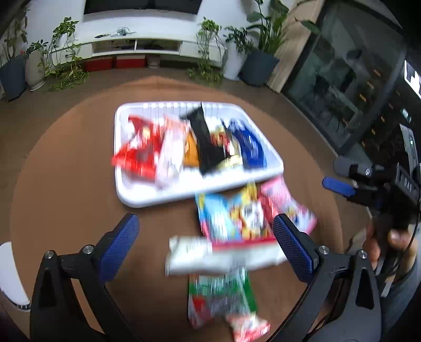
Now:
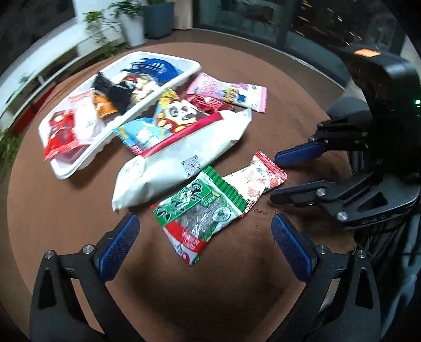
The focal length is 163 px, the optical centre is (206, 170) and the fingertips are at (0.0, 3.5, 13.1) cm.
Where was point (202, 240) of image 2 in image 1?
[212, 316]
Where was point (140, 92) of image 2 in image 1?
[227, 161]
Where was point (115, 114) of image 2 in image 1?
[195, 168]
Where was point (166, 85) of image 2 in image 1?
[252, 175]
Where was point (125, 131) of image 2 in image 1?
[204, 201]
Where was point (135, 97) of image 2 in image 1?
[221, 163]
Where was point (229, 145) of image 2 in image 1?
[269, 266]
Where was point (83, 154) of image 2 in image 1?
[156, 196]
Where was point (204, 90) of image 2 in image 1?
[275, 198]
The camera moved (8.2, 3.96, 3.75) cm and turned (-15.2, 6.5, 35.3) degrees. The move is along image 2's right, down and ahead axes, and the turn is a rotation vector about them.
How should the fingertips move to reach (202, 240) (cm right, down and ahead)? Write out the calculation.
In image 1: (212, 316)
Lens distortion: too large to triangulate
Estimated depth ≈ 14.1 cm
Right of the camera ≈ -0.3 cm
Down from the camera ≈ 6.5 cm
Offset = (right, down, depth) - fingertips = (-0.3, 6.5, 14.1) - (0.0, 3.5, 13.1) = (-0.3, 3.0, 1.0) cm
If I closed now, would that point be between the fingertips? no
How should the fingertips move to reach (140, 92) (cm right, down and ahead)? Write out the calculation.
In image 1: (227, 161)
Lens distortion: too large to triangulate
Estimated depth ≈ 23.7 cm
Right of the camera ≈ -11.1 cm
Down from the camera ≈ -13.3 cm
Offset = (right, down, depth) - fingertips = (-11.1, -13.3, 23.7) - (0.0, 3.5, 13.1) = (-11.1, -16.8, 10.6) cm
If I closed now, would that point be between the fingertips? no
